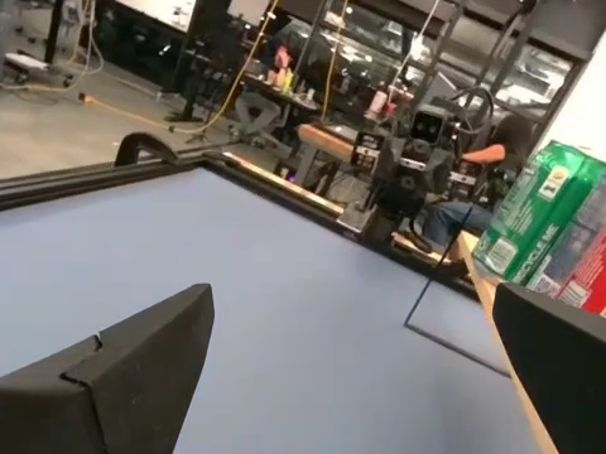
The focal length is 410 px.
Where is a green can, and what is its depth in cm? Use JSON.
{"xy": [561, 175], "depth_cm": 32.7}
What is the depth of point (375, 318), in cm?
55.6
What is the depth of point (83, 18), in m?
4.61
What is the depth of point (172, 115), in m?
4.56
